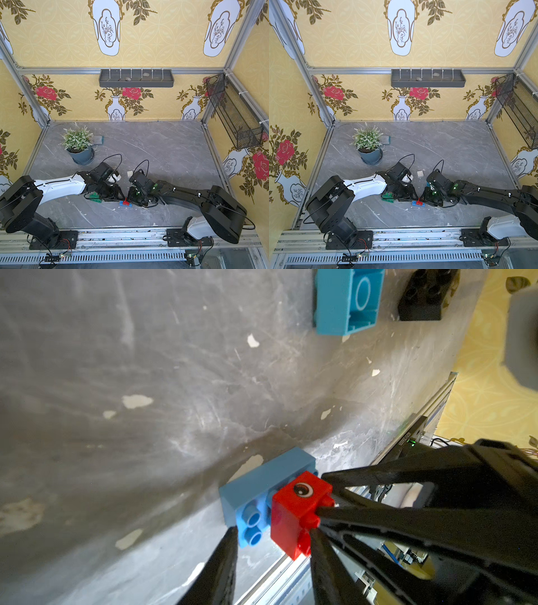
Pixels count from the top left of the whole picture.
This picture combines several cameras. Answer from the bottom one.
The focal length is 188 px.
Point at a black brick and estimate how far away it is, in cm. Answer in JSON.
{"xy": [422, 295], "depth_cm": 16.0}
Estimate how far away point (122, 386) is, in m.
0.07
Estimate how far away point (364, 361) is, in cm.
16.4
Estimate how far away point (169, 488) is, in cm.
8.8
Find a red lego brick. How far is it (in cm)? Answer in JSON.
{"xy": [296, 516], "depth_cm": 9.4}
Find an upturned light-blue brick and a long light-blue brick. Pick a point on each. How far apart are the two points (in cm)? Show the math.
Upturned light-blue brick: pixel (346, 301), depth ≈ 9.0 cm
Long light-blue brick: pixel (261, 484), depth ≈ 10.9 cm
Gap in the image plane ≈ 9.6 cm
Depth gap = 10.9 - 9.0 = 1.9 cm
Straight-line distance = √(gap in the image plane² + depth gap²) = √(9.6² + 1.9²) = 9.8 cm
